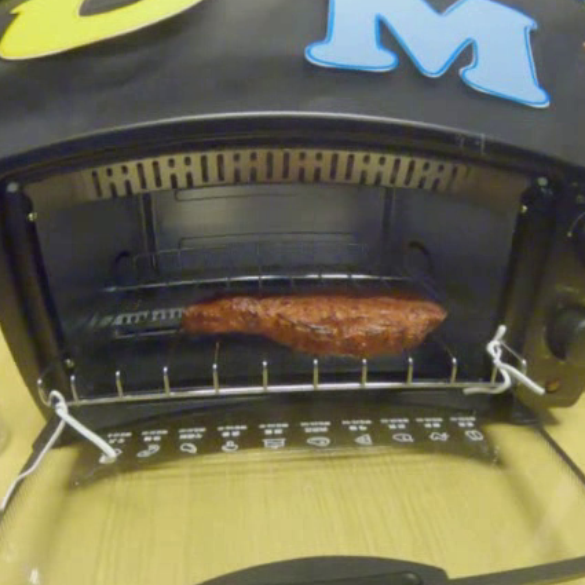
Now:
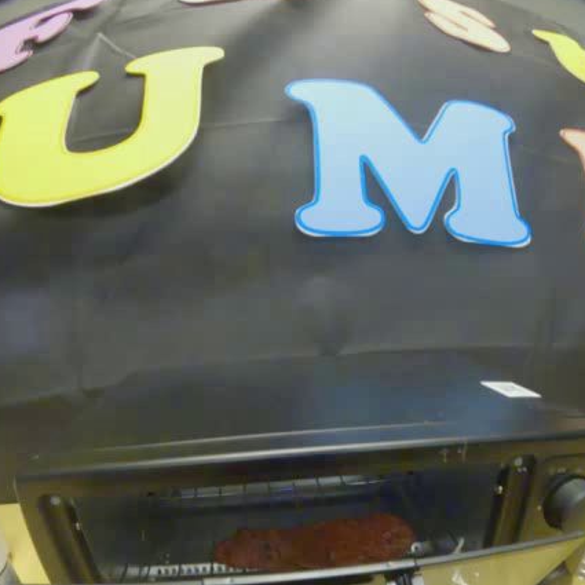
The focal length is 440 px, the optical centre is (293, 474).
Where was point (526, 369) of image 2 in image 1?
hidden
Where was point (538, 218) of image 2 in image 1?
[559, 94]
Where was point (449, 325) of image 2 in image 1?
hidden
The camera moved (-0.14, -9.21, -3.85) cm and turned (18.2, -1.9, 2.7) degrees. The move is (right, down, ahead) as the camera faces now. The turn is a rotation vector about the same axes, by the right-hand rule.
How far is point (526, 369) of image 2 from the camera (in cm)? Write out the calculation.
In image 1: hidden, so can't triangulate
Depth by eye ~ 62.3 cm
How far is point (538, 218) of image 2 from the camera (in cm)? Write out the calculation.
In image 1: (559, 94)
Lens distortion: too large to triangulate
Depth by eye ~ 51.2 cm
